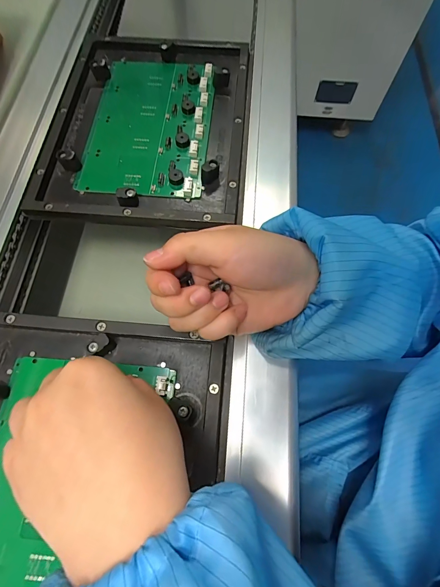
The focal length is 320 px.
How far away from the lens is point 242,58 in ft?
1.132

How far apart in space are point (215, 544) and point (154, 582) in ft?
0.071

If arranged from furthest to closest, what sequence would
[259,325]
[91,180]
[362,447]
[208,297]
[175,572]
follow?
1. [362,447]
2. [91,180]
3. [259,325]
4. [208,297]
5. [175,572]

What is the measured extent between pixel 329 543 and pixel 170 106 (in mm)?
503

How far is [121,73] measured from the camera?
0.363 metres

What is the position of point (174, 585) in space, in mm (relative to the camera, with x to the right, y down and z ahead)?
(-13, 85, 93)

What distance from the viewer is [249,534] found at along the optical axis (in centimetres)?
11.2

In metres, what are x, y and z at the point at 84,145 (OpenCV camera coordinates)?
(-0.136, -0.148, 0.319)

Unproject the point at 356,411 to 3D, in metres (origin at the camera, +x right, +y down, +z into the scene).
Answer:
(0.150, 0.129, 0.350)

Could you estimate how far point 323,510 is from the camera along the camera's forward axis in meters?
0.350

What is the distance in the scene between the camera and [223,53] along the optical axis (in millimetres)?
369

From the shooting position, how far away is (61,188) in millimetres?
297

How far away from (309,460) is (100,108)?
0.448 m

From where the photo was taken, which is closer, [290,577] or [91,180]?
[290,577]

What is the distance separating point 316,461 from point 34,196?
1.284 feet

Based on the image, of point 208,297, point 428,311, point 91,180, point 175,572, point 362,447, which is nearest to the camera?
point 175,572

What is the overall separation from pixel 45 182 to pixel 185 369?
21.8 cm

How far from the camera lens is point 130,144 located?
0.319m

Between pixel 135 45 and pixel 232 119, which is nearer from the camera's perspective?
pixel 232 119

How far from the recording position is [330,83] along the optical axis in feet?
3.925

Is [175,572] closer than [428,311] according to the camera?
Yes

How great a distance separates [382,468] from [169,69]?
1.484 feet

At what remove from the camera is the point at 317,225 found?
0.619 ft
